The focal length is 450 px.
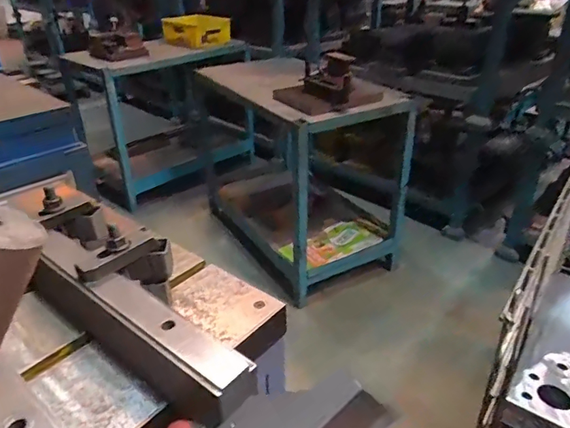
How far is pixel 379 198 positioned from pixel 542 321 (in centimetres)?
161.3

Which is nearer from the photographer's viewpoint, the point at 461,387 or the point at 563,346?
the point at 563,346

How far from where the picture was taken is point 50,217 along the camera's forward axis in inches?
24.69

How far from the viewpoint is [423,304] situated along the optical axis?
1.839m

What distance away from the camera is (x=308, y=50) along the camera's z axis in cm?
227.5

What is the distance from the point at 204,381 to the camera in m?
0.403

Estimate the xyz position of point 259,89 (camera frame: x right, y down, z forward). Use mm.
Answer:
(-99, -486, 1782)

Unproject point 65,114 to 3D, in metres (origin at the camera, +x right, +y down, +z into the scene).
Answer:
(-0.612, -0.278, 1.260)

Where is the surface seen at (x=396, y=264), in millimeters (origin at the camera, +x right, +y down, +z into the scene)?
(463, 211, 1898)

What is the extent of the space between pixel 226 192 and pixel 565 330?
1760mm

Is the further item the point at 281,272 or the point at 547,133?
the point at 547,133

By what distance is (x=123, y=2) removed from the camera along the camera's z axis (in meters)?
2.170

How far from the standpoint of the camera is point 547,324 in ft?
2.026

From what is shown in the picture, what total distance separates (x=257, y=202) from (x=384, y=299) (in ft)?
2.428

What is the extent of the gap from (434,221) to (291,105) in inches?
42.32

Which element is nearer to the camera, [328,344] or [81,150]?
[81,150]

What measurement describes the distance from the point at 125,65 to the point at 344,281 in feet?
5.156

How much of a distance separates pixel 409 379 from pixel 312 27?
1636mm

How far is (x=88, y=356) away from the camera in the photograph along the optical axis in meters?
0.528

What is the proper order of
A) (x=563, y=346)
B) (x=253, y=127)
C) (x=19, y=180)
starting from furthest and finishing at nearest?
(x=253, y=127)
(x=19, y=180)
(x=563, y=346)

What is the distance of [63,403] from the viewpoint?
47.1 centimetres

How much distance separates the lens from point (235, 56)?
2.562m

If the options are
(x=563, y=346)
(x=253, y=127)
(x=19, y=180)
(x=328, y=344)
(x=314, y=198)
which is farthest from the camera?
(x=253, y=127)
